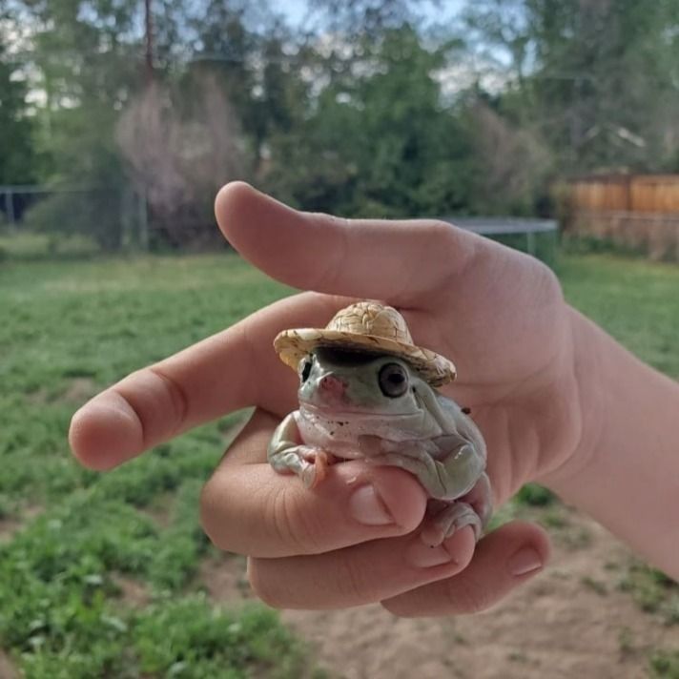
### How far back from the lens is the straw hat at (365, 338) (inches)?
The depth is 14.1 in.

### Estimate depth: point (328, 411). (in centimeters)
It's 36.1 cm away.

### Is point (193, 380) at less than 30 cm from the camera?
No.

